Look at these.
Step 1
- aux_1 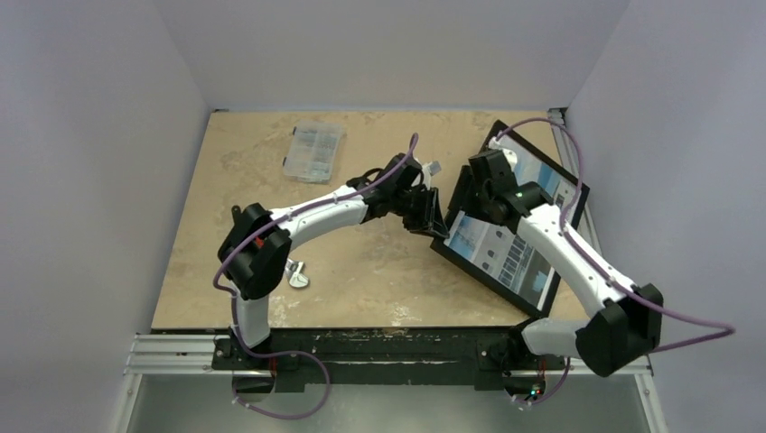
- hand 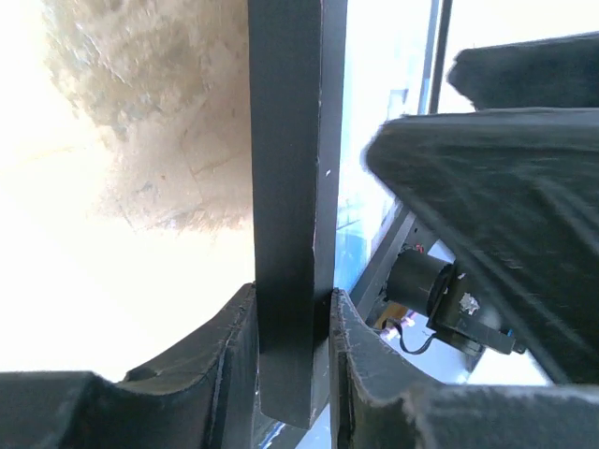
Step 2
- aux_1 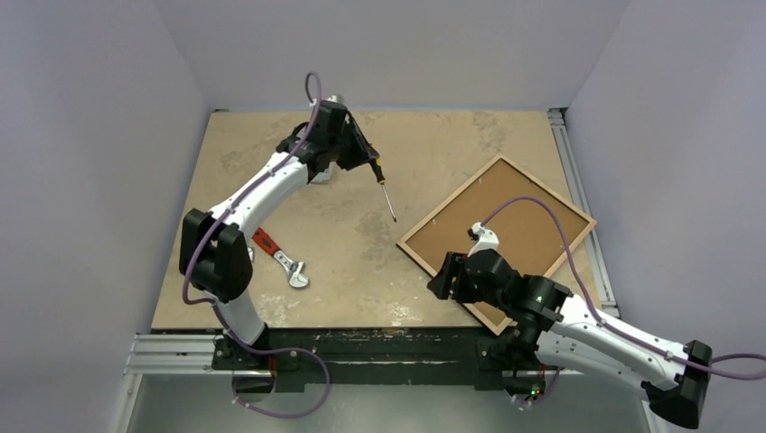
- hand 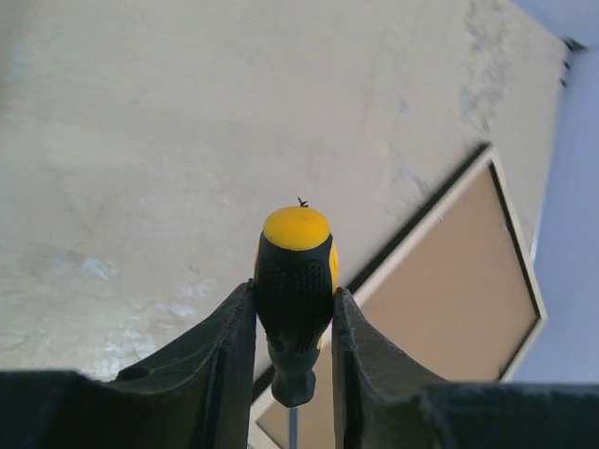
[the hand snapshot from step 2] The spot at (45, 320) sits 272 millimetres from the camera.
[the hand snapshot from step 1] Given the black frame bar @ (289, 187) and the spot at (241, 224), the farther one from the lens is the spot at (241, 224).
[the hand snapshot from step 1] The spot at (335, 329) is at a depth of 103 millimetres.
